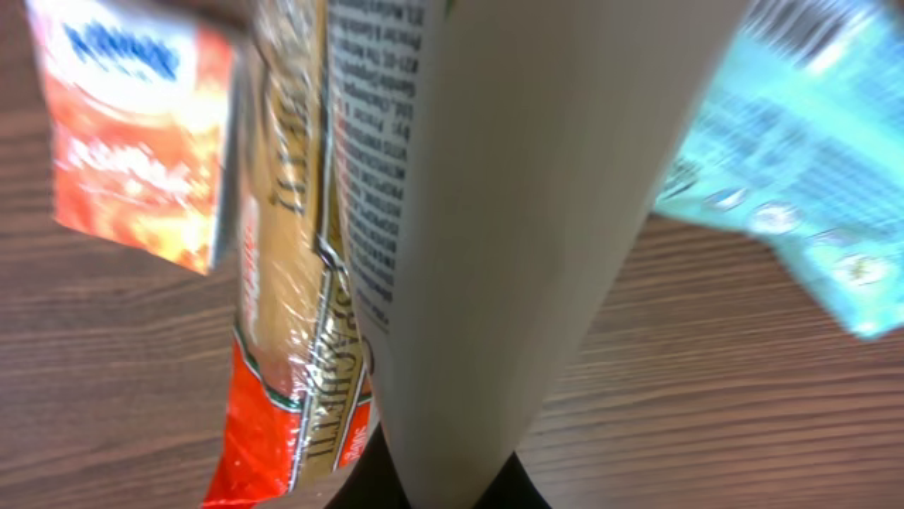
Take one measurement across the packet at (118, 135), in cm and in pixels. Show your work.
Real span ~ 5.0 cm
Opposite edges: (52, 132), (230, 140)
Span in the image = sqrt((230 - 52)**2 + (140 - 132)**2) = 178 px
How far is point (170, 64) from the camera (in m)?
0.12
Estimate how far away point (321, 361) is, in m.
0.14
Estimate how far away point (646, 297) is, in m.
0.18
